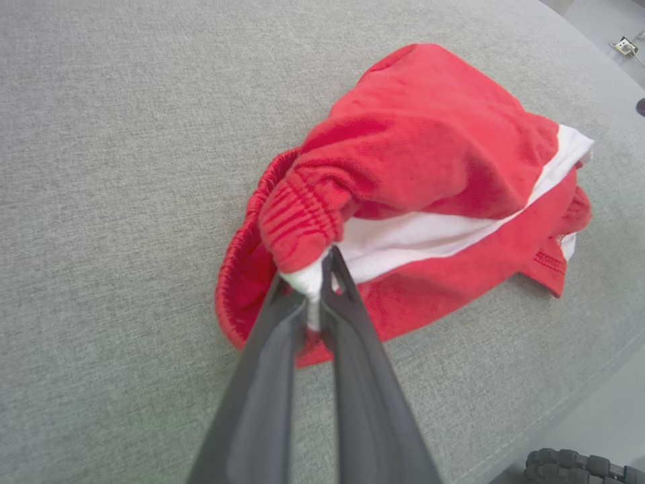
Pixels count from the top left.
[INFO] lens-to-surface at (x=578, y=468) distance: 0.411 metres.
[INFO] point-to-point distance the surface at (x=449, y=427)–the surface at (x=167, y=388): 0.134 metres.
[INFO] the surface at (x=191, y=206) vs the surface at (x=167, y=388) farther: The surface at (x=191, y=206).
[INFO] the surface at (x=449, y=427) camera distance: 0.167 metres.
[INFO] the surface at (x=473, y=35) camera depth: 0.329 metres.
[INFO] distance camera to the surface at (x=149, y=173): 0.152 metres.
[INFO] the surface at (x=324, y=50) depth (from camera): 0.237 metres.
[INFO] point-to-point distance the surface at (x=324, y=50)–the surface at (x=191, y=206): 0.164 metres.
